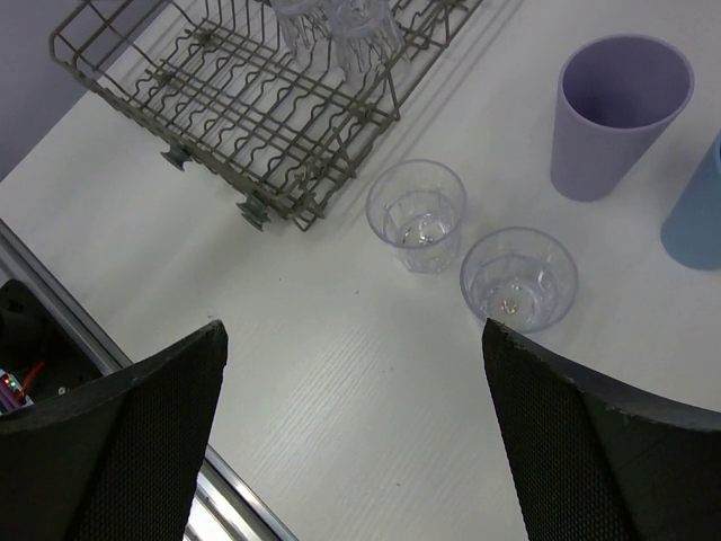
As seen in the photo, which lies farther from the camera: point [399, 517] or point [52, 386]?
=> point [52, 386]
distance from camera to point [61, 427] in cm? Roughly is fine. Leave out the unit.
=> 7
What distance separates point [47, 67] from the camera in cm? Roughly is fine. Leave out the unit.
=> 64
